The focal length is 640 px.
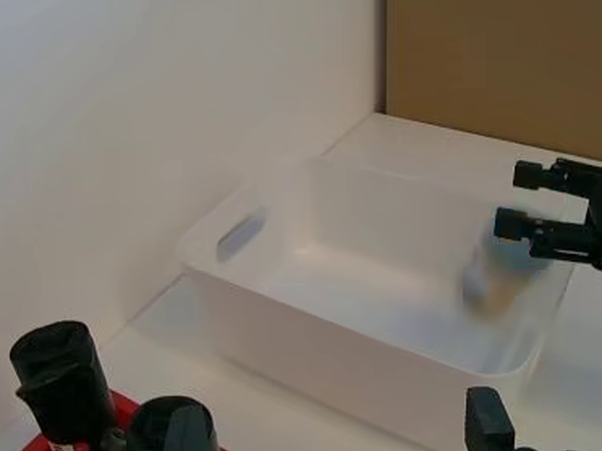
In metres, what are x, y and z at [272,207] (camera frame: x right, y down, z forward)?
(-0.028, -0.018, 0.646)

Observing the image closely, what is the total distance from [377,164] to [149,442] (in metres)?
0.585

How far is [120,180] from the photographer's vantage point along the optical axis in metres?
0.575

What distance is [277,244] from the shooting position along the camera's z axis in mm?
666

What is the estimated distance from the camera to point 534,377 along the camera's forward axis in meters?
0.552

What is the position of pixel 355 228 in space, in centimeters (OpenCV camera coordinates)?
(5.6, 0.3, 66.1)

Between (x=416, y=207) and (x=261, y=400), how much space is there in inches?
8.99

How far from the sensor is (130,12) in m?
0.531

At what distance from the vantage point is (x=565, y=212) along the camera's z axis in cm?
73.6

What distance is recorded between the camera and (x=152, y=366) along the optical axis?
1.917 ft

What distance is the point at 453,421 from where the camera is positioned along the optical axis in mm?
450

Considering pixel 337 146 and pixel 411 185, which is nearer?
pixel 411 185

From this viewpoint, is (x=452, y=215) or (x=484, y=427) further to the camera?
(x=452, y=215)

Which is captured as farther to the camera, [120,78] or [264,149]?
[264,149]

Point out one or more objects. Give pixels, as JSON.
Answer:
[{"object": "cotton swab tub", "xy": [489, 282]}]

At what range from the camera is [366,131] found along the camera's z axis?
924mm

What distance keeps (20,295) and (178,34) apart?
0.268 meters

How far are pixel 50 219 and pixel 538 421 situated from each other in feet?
1.407
